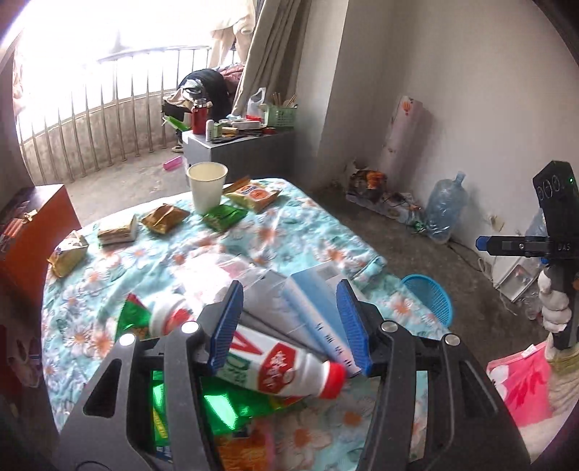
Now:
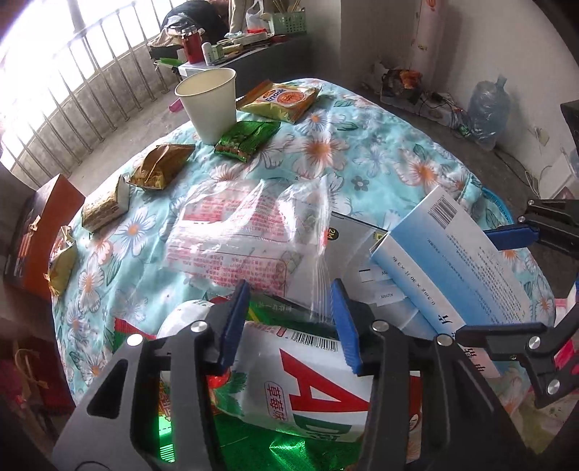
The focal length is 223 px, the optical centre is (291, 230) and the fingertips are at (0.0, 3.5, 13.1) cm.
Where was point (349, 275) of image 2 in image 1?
[264, 299]
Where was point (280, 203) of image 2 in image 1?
[236, 261]
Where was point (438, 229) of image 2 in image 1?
[321, 280]
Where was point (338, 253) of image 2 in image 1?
[261, 287]
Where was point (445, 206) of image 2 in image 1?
[330, 270]
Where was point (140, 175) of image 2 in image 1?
[150, 220]
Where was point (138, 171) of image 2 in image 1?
[149, 216]
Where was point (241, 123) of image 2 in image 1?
[222, 206]
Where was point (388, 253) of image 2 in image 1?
[289, 288]
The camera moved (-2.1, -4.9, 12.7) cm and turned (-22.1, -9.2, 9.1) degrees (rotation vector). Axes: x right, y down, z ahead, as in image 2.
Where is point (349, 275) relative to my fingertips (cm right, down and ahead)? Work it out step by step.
In image 1: (264, 299)
Lens distortion: small
Corrected for the turn = (264, 299) rotated by (22.1, 9.2, -9.1) degrees = (305, 211)
Parallax in y = 211 - 275 = -64 px
Pixels from centre = 211 - 230 = -19 px
Depth = (focal length * move down - pixels from centre * move ahead) / parallax = (223 * (-4.9) - (-19) * 12.7) / (-64) = (-1092.7 - (-241.3)) / (-64) = -851.4 / (-64) = 13.3 cm
Right of the camera: about 3.6 cm
Down from the camera: about 2.8 cm
Offset = (right, down, depth) - fingertips = (3.6, 2.8, 13.3) - (0.0, 3.5, 13.1) = (3.6, -0.7, 0.2) cm
Would closing now pinch that exact spot? maybe
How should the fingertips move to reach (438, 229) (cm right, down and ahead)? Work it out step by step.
In image 1: (321, 280)
Lens distortion: too large to triangulate
Estimated depth: about 11.4 cm
Right of the camera: about 8.9 cm
Down from the camera: about -0.1 cm
Offset = (right, down, depth) - fingertips = (8.9, -0.1, 11.4) - (0.0, 3.5, 13.1) = (8.9, -3.6, -1.7) cm
Would closing now pinch that exact spot? no
